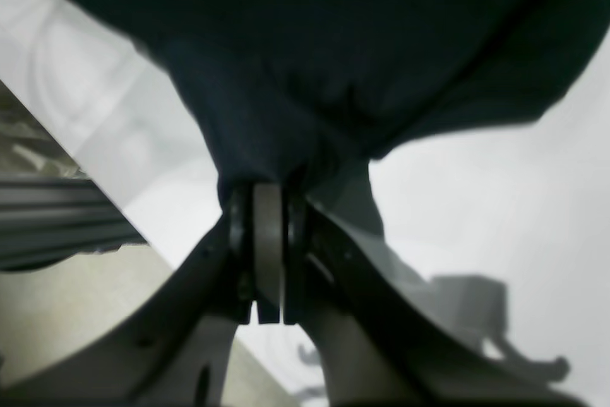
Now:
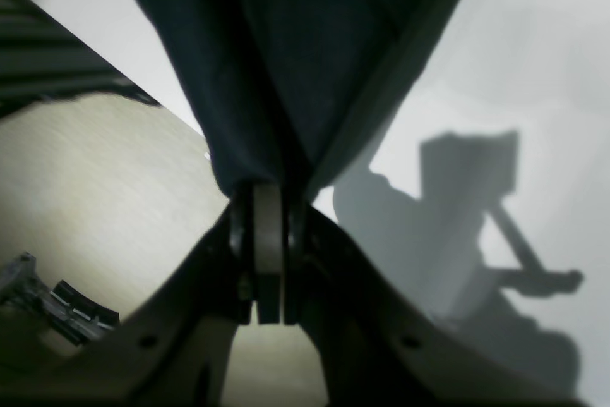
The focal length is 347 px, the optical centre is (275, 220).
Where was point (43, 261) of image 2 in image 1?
[12, 362]
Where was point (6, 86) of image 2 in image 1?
[76, 245]
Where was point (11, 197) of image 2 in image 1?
[5, 292]
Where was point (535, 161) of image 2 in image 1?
hidden
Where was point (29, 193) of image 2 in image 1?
[24, 291]
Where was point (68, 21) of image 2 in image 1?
[134, 211]
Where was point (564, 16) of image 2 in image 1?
[441, 274]
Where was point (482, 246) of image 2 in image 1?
out of view
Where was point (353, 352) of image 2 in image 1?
on the gripper
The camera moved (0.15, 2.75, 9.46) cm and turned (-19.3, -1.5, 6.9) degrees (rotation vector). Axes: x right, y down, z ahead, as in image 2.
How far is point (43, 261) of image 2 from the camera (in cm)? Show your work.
Same point in image 1: (12, 362)
Lens distortion: small
Without the rotation = (12, 362) rotated by (19.3, 1.5, -6.9) degrees = (58, 263)
Parallax in x = 58 - 43 = 15 px
Pixels from centre = 58 - 275 = -217 px
Depth = (focal length × move right - pixels from centre × move ahead) / parallax = (347 × 0.15 - (-217) × 9.46) / 15 = (52.05 - (-2052.82)) / 15 = 2104.87 / 15 = 140.3 cm
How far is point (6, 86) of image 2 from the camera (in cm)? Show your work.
Same point in image 1: (76, 245)
Lens distortion: small
Without the rotation = (76, 245) rotated by (19.3, 1.5, -6.9) degrees = (81, 151)
Parallax in x = 81 - 6 = 75 px
Pixels from centre = 81 - 275 = -194 px
Depth = (focal length × move right - pixels from centre × move ahead) / parallax = (347 × 0.15 - (-194) × 9.46) / 75 = (52.05 - (-1835.24)) / 75 = 1887.29 / 75 = 25.2 cm
